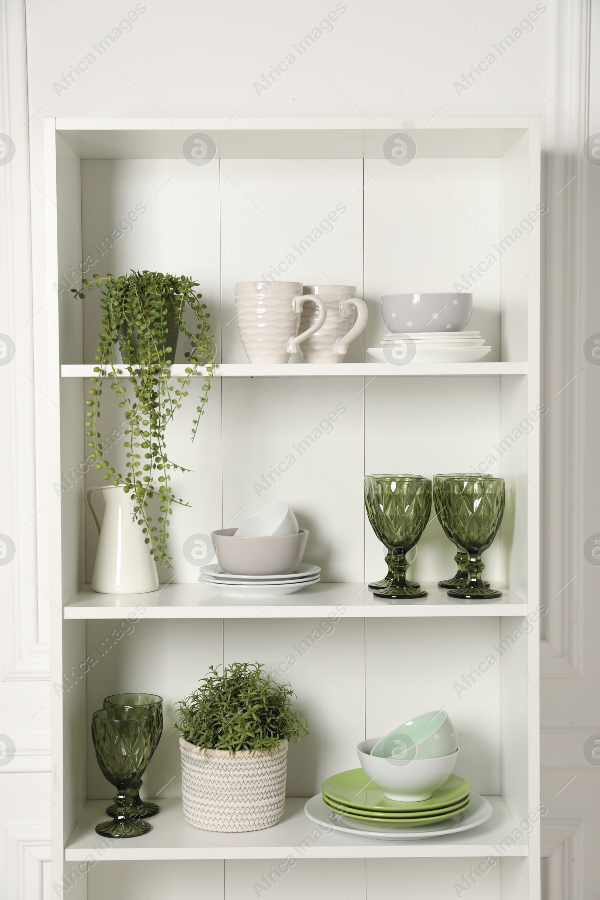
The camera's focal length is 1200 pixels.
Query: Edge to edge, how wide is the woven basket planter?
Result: 0.14 metres.
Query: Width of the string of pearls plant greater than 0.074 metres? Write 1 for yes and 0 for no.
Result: 1
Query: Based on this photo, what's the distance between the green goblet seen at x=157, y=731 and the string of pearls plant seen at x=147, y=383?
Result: 0.50 metres.
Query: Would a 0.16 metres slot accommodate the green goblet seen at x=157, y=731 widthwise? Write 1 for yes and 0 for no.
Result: 1
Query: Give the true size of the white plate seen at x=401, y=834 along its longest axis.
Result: 0.25 metres.
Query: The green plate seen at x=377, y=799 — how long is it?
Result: 0.20 metres.
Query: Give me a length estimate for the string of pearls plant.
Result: 0.40 metres.
